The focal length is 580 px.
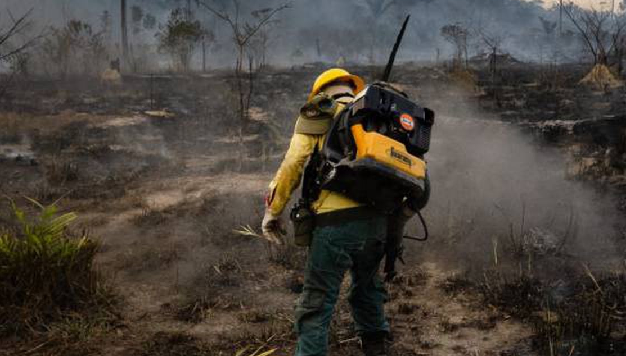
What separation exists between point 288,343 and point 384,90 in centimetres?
171

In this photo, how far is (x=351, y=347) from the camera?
351 centimetres

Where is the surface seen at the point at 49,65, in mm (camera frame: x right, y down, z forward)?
(-10633, -4634, 24568)

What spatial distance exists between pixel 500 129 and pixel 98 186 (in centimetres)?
577

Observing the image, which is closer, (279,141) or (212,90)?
(279,141)

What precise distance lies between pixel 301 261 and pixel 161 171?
14.3ft

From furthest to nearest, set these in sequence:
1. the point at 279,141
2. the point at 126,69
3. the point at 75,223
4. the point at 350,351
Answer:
the point at 126,69 > the point at 279,141 > the point at 75,223 > the point at 350,351

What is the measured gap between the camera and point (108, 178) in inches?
327

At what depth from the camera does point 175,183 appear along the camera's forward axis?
7.98 m

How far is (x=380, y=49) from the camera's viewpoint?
5067cm

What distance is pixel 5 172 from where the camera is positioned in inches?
333

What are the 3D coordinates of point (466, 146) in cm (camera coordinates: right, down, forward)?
(221, -46, 812)

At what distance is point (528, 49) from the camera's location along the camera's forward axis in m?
55.7

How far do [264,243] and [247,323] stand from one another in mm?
1571

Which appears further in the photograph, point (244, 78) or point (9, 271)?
point (244, 78)

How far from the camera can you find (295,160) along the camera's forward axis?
289 centimetres

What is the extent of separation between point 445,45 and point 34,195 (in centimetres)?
5679

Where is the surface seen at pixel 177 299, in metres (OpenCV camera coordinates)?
(-0.96, 0.87, 4.34)

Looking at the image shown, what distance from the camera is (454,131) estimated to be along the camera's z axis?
872 centimetres

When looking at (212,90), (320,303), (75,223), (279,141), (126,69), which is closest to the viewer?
(320,303)

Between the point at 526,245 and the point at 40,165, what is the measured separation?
23.2 feet

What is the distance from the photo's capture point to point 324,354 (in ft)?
8.99

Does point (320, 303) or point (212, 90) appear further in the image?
point (212, 90)
